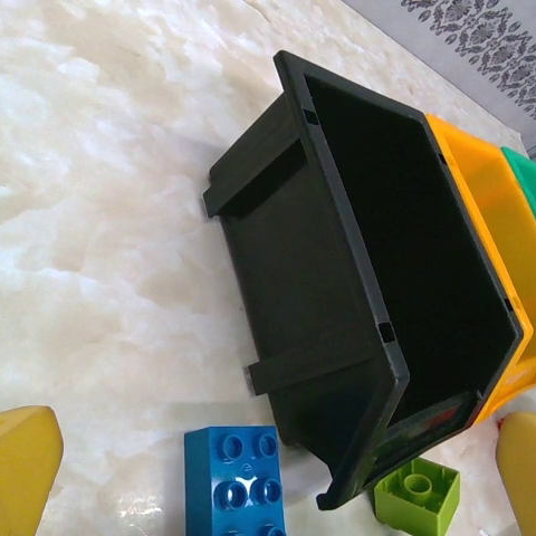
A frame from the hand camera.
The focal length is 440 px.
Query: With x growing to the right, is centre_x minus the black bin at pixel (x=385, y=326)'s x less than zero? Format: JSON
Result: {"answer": "yes"}
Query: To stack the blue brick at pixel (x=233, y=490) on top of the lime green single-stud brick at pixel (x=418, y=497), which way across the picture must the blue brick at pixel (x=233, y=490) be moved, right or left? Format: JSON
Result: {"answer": "right"}
